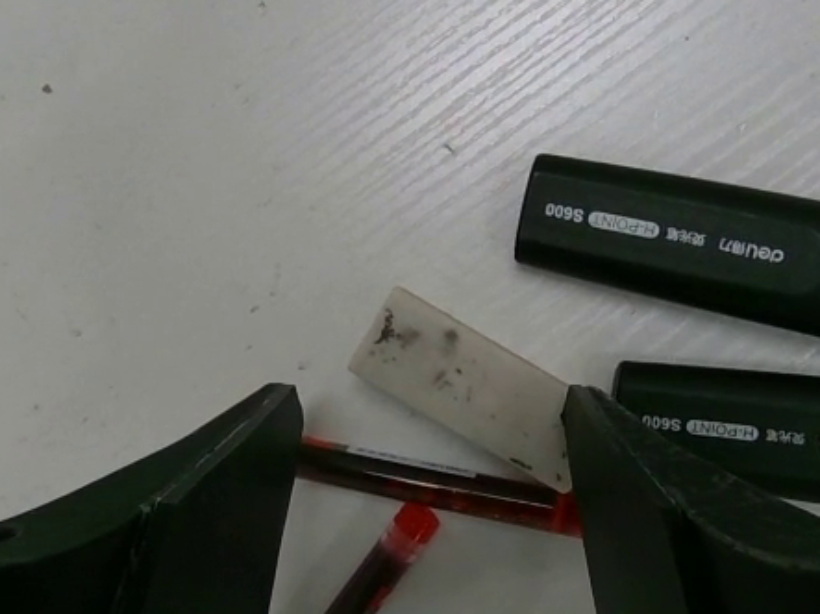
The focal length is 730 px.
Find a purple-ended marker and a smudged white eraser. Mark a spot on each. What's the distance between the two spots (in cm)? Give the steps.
Purple-ended marker: pixel (732, 246), depth ≈ 14.4 cm
Smudged white eraser: pixel (463, 383), depth ≈ 15.4 cm
Offset in the image plane ≈ 6.0 cm
Depth offset = 15.4 - 14.4 = 1.0 cm
Total distance = √(offset in the image plane² + depth offset²) = √(6.0² + 1.0²) = 6.1 cm
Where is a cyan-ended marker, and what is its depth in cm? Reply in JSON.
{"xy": [806, 439], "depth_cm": 14.5}
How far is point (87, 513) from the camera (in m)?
0.08
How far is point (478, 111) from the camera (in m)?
0.16
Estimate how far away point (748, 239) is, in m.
0.14
